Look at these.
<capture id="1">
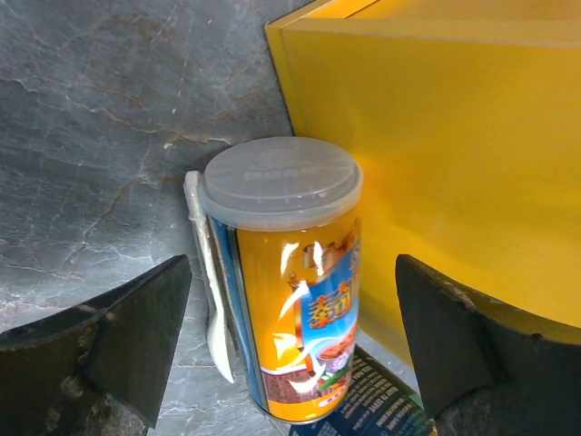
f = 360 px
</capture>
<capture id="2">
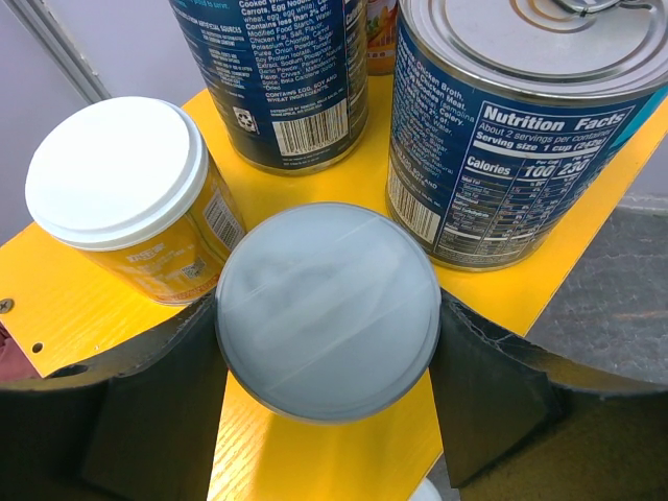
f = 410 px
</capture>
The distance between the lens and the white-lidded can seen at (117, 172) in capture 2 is 14.4 centimeters.
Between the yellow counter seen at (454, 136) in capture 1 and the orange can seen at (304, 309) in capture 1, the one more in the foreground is the yellow counter.
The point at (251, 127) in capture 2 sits 19.6 centimeters from the camera.
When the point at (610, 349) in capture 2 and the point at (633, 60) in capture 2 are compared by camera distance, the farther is the point at (610, 349) in capture 2.
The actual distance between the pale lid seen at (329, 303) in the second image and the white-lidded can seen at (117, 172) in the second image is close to 9.1 centimeters.
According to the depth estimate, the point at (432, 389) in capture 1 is 10.9 centimeters from the camera.
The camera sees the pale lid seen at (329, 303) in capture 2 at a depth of 12.0 centimeters.
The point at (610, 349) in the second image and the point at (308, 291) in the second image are 53.3 centimeters apart.
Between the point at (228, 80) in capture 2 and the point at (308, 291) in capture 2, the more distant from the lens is the point at (228, 80) in capture 2.
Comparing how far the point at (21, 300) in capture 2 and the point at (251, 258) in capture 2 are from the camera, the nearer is the point at (251, 258) in capture 2.
